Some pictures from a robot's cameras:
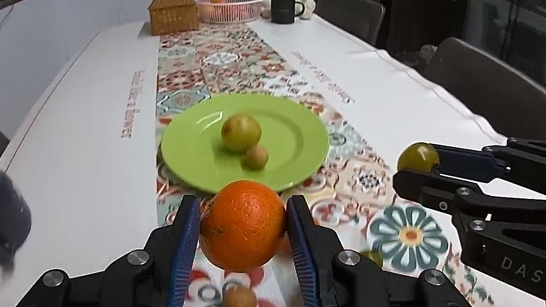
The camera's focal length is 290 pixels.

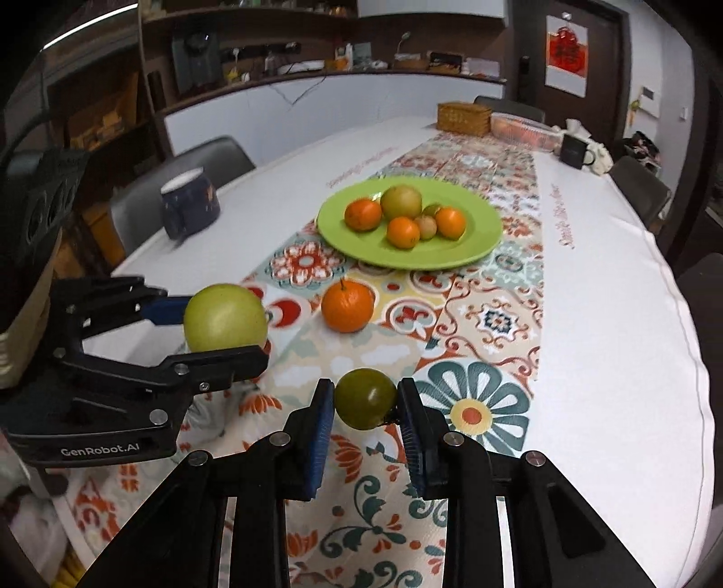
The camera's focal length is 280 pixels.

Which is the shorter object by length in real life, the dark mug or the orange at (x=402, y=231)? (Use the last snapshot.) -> the orange
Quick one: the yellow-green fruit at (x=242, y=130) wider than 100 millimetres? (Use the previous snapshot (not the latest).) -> no
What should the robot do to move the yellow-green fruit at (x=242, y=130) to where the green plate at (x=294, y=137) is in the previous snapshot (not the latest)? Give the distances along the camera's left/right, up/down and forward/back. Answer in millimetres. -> right 72 millimetres, down 9 millimetres and forward 46 millimetres
